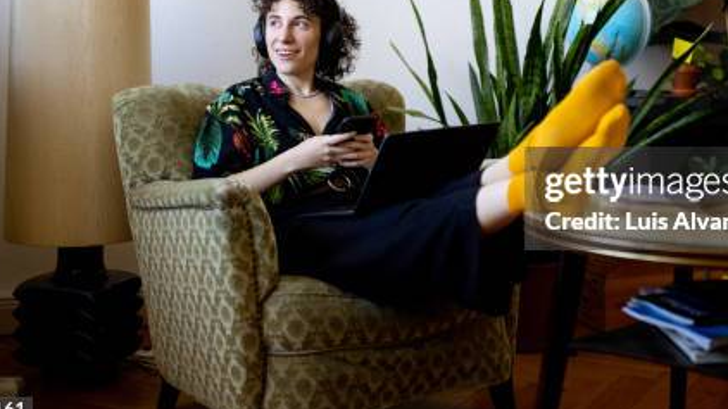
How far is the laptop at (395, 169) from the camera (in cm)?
181.7
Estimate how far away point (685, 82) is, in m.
3.064
